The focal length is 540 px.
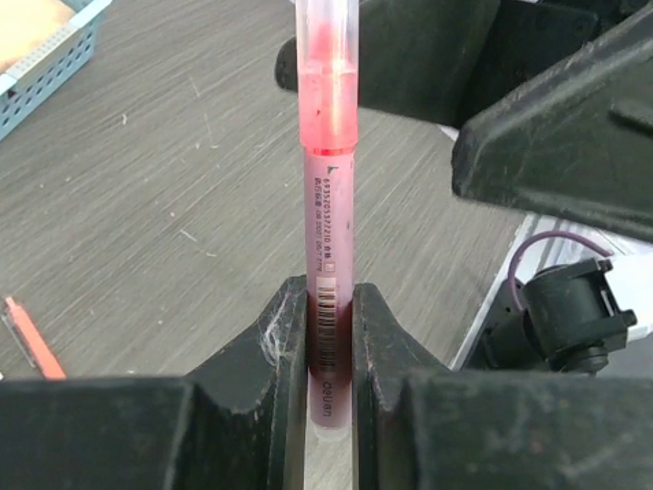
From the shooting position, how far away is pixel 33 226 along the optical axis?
16.67 inches

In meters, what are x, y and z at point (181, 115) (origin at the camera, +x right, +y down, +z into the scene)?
(-0.147, -0.131, 0.541)

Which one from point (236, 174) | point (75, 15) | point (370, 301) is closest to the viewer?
point (370, 301)

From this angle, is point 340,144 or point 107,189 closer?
point 340,144

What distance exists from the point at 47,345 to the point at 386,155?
1.364ft

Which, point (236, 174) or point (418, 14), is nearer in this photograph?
point (418, 14)

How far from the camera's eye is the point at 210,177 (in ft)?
1.701

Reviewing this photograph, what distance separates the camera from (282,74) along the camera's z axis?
155 mm

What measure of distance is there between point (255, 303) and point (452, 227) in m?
0.269

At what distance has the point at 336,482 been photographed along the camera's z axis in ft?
1.390

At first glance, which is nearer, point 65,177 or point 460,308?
point 65,177

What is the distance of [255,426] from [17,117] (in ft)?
1.575

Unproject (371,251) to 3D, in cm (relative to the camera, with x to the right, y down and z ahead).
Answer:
(4.7, 0.6, 55.6)

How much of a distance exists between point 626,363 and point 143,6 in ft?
2.288

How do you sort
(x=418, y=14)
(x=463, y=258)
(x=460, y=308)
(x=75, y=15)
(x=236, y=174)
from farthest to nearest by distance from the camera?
(x=463, y=258) → (x=460, y=308) → (x=236, y=174) → (x=75, y=15) → (x=418, y=14)

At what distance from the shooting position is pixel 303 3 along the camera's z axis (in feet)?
0.326

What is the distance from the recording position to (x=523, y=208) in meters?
0.102

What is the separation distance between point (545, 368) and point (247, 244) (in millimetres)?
293

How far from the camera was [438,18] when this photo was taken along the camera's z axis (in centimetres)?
17.1

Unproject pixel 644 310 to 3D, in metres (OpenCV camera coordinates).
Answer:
(0.248, 0.051, 0.415)

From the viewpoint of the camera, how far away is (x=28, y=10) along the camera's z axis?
43.9 cm

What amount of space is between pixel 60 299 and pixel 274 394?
0.380m

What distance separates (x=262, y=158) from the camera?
0.557 m
